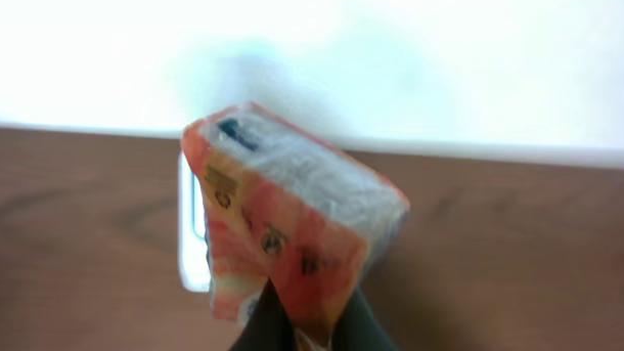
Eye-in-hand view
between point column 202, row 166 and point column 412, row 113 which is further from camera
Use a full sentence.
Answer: Between point column 412, row 113 and point column 202, row 166, the one that lies farther from the camera is point column 412, row 113.
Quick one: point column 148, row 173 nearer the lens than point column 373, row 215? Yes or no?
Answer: No.
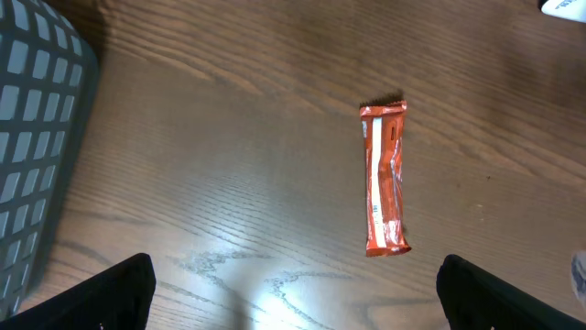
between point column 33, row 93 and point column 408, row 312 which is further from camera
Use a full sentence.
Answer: Between point column 408, row 312 and point column 33, row 93, the one that lies farther from the camera is point column 408, row 312.
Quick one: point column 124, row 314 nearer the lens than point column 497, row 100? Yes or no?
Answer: Yes.
